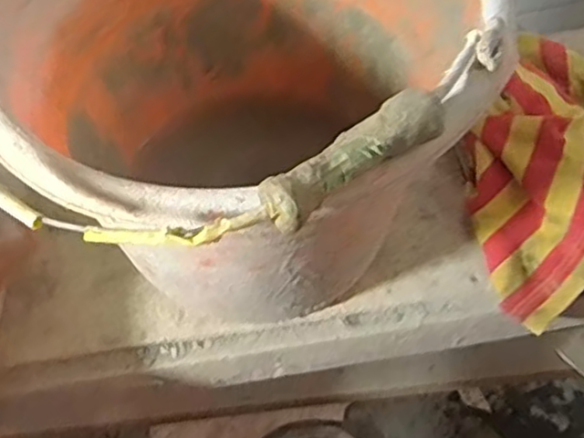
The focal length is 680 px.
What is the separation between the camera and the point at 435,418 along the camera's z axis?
4.993 ft

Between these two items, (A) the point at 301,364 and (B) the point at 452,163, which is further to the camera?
(B) the point at 452,163

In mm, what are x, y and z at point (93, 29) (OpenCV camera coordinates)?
(-127, -121, 430)

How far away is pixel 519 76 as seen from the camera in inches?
19.43

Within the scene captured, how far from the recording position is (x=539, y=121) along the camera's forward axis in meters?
0.453

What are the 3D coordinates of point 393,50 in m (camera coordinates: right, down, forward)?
(0.069, -0.114, 0.459)

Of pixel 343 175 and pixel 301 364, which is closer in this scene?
pixel 343 175

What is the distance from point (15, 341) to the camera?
1.433 feet

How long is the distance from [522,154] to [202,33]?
0.243m

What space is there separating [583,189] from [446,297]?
0.114 metres

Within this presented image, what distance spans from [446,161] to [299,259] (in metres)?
0.226

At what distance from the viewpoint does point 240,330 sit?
45.2 centimetres

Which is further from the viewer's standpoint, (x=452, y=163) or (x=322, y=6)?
(x=452, y=163)

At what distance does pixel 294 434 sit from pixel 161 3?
3.555 ft

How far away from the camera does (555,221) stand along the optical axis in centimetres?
45.4

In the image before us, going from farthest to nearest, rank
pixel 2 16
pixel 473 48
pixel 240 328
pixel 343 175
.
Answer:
pixel 240 328, pixel 2 16, pixel 473 48, pixel 343 175

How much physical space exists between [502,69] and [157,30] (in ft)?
0.869

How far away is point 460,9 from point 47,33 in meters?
0.236

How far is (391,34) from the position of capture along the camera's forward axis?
0.453 m

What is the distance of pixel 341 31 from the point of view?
488 mm

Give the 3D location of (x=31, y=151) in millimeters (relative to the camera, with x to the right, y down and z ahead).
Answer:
(-109, -28, 281)

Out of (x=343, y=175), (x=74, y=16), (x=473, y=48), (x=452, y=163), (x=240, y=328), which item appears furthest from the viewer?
(x=452, y=163)

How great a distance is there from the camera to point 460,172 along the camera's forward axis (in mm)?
528
